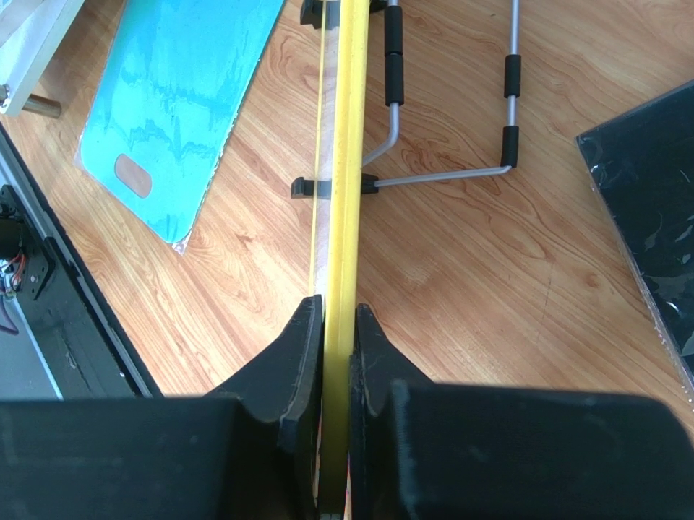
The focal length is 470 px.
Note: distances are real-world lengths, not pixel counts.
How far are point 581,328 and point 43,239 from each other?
674 millimetres

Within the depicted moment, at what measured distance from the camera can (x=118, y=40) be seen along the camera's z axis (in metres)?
0.568

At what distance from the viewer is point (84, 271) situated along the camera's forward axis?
0.597 metres

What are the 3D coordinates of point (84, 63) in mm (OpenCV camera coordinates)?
(-352, -264, 610)

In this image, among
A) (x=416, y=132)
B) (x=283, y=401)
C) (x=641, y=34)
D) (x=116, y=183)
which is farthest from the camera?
(x=116, y=183)

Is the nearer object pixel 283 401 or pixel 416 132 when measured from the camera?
pixel 283 401

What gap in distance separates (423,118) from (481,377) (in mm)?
193

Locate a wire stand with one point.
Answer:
[442,173]

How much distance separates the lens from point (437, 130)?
0.346 metres

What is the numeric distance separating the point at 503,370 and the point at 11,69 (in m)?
0.683

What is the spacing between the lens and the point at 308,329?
0.116 m

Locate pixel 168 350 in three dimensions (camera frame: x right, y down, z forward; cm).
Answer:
(-19.5, 9.9, 50.3)

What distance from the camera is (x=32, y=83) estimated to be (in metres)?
0.577

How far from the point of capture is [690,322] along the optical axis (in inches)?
10.21

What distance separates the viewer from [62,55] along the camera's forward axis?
64.4cm

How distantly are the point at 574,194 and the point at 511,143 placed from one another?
52 millimetres

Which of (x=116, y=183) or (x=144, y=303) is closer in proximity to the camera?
(x=144, y=303)

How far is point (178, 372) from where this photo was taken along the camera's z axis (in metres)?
0.493
